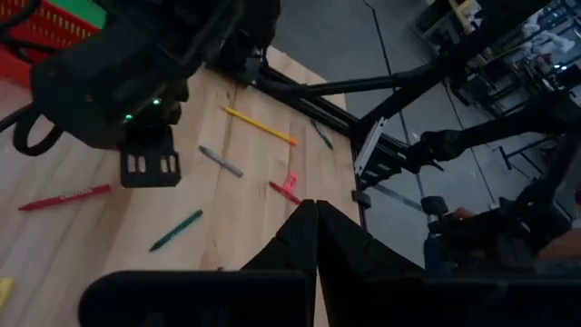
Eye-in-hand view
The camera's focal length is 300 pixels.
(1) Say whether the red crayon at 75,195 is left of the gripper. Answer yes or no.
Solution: yes
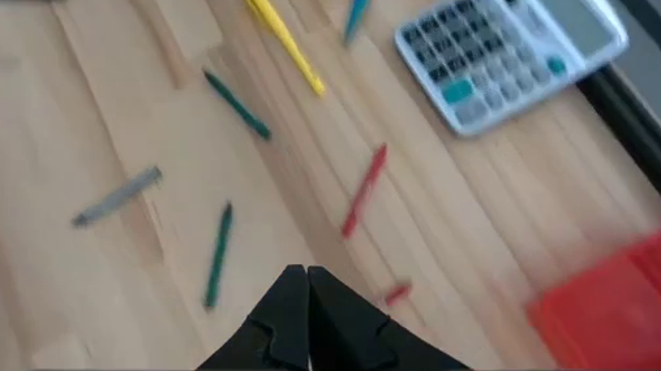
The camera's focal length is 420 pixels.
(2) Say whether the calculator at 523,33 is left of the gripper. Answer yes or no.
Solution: no
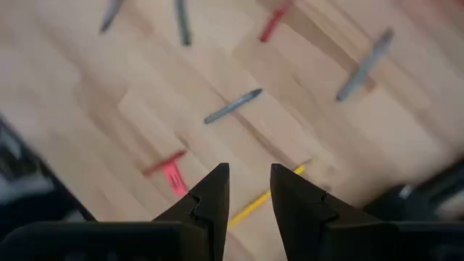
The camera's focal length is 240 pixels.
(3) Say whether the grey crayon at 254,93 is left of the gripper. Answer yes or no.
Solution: no
